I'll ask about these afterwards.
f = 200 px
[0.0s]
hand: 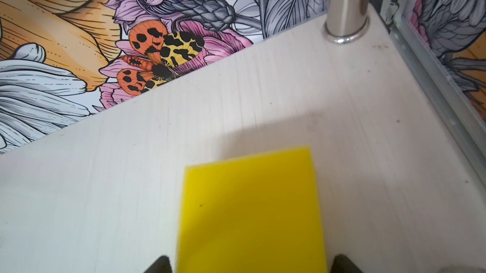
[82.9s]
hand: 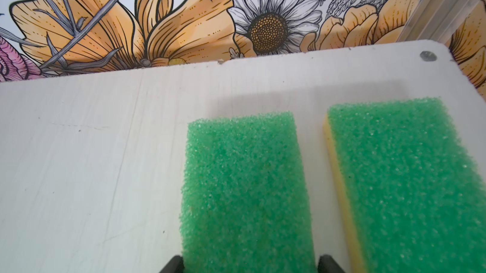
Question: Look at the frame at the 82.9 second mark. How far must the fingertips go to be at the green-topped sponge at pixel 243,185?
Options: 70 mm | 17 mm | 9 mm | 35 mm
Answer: 35 mm

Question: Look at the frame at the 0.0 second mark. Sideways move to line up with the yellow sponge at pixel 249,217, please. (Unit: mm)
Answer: left by 2 mm

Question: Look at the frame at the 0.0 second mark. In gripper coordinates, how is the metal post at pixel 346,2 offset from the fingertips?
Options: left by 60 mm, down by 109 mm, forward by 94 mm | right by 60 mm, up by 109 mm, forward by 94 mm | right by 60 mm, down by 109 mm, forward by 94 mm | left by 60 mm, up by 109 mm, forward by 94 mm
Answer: right by 60 mm, up by 109 mm, forward by 94 mm

